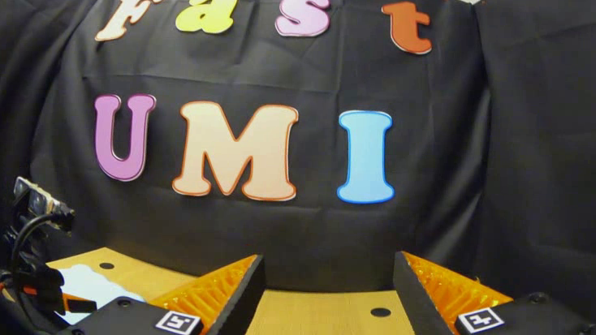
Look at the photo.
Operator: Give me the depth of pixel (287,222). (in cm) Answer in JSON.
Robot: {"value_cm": 72}
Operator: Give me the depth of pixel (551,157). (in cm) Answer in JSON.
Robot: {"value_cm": 49}
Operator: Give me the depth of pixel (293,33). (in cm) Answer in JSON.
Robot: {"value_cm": 75}
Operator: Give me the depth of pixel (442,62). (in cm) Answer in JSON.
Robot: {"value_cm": 76}
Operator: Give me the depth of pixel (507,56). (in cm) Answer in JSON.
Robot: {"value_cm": 65}
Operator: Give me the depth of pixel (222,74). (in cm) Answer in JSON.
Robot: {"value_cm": 73}
